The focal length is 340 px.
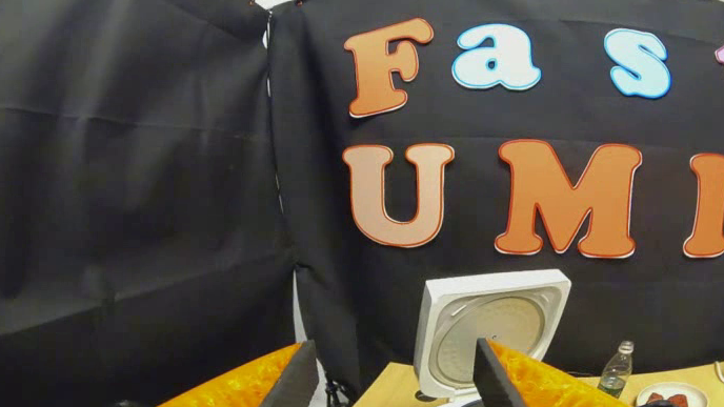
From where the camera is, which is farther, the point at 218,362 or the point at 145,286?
the point at 218,362

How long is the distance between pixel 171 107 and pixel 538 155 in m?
0.874

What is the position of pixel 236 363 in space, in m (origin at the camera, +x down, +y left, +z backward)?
(0.468, 0.340, -0.746)

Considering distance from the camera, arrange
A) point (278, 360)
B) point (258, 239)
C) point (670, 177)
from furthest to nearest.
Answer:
point (258, 239) > point (670, 177) > point (278, 360)

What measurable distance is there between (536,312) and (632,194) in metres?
0.481

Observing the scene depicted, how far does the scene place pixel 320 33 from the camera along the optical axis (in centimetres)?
96.7

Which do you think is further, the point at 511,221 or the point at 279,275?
the point at 279,275

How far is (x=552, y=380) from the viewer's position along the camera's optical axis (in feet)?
0.300

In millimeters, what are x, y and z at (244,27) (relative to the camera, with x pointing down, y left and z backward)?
(-676, 416, -955)

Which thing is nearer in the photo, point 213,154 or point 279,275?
point 213,154

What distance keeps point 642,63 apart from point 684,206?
435mm

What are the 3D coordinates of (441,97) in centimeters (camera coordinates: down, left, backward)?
(-30.8, -19.7, -79.8)

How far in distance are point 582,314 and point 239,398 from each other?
81.4cm

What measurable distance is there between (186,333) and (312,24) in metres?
1.093

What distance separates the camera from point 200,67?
2.550 feet

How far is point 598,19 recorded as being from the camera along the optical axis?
617 millimetres

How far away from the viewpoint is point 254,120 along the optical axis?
965 millimetres

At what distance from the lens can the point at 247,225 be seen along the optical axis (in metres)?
0.876

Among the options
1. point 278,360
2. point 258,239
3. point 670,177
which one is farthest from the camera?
point 258,239

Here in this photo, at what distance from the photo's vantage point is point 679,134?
1.756 ft

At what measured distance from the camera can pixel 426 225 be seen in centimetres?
80.3

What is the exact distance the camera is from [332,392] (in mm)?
1052

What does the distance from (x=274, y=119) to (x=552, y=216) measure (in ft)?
2.838
